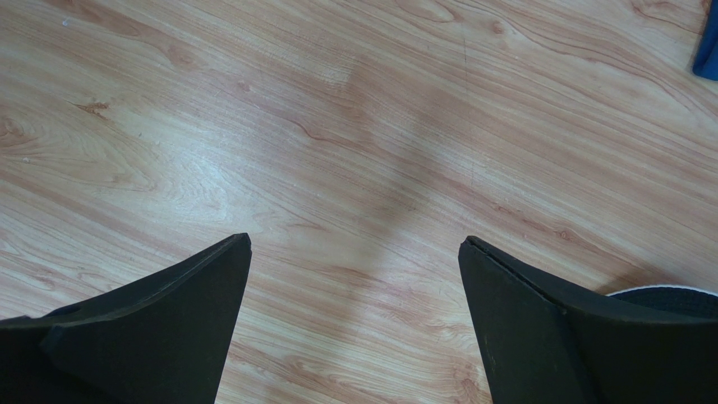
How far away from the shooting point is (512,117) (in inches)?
10.27

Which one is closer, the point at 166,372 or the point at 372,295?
the point at 166,372

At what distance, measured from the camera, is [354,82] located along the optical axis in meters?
0.258

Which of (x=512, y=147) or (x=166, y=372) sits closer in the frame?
(x=166, y=372)

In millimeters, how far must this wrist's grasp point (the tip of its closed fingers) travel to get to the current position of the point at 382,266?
137

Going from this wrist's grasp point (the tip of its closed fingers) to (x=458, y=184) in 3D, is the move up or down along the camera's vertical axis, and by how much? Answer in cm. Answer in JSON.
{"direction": "up", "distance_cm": 2.9}

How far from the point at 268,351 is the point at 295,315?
0.128 ft

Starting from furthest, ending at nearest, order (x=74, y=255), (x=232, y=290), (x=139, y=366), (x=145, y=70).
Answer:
(x=74, y=255), (x=145, y=70), (x=232, y=290), (x=139, y=366)

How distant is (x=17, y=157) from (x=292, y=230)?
215 mm

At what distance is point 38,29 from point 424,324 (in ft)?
1.174

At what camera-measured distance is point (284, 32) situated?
0.253 meters

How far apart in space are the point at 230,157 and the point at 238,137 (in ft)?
0.053

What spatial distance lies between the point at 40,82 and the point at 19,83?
0.016m

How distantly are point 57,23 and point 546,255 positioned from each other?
0.397 m

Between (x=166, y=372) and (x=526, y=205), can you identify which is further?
(x=526, y=205)

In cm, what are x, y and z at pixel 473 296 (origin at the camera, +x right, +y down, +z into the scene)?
(4.3, 3.5, 13.1)

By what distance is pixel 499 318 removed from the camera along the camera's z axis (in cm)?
10.7

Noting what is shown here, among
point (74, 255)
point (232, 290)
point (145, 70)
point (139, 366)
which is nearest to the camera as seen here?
point (139, 366)

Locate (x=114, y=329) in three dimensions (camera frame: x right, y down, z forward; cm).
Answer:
(-4.5, 2.4, 6.7)

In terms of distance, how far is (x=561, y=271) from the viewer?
0.916 ft

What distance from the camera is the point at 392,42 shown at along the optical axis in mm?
253

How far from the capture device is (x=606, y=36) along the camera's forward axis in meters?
0.251

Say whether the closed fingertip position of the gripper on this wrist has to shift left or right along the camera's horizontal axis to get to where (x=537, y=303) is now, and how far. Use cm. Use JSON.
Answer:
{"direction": "right", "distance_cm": 4.4}

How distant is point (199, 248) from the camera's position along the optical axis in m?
0.280

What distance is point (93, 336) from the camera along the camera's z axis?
0.062 m

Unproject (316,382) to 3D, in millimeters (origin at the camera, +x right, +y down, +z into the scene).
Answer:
(-31, 150, 297)

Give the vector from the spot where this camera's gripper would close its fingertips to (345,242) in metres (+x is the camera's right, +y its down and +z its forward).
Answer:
(-0.006, 0.014, 0.128)
